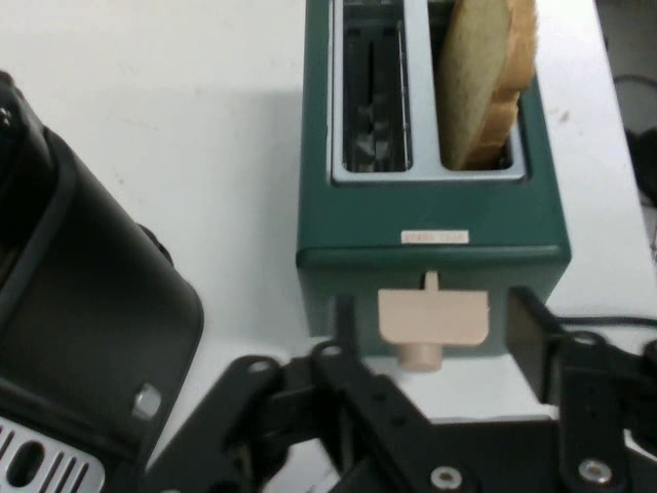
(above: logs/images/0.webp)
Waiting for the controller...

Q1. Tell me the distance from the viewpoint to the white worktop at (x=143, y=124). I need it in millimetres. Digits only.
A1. 529

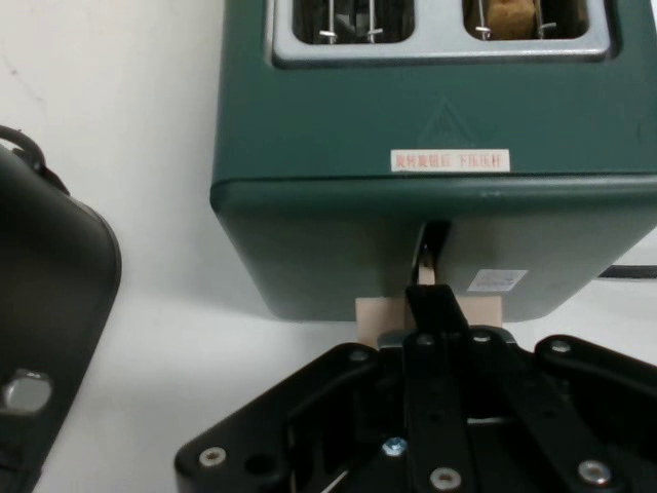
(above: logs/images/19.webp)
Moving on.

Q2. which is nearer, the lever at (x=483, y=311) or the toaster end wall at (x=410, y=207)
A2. toaster end wall

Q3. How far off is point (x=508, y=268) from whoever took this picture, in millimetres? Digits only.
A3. 210

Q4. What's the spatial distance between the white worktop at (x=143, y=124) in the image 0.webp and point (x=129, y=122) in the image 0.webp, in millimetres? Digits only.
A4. 12

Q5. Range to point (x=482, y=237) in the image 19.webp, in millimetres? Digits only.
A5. 181

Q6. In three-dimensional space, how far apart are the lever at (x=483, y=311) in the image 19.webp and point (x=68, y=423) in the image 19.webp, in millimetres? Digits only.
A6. 208

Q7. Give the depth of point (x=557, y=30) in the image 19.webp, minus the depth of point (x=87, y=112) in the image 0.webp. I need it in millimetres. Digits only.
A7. -347

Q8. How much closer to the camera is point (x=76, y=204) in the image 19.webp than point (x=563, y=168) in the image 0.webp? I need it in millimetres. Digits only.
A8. 195

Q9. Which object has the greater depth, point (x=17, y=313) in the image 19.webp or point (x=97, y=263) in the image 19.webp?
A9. point (x=97, y=263) in the image 19.webp

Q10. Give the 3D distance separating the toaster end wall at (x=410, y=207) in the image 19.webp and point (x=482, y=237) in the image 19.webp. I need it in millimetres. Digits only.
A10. 30

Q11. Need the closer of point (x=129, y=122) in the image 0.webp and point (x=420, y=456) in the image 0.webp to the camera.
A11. point (x=420, y=456) in the image 0.webp

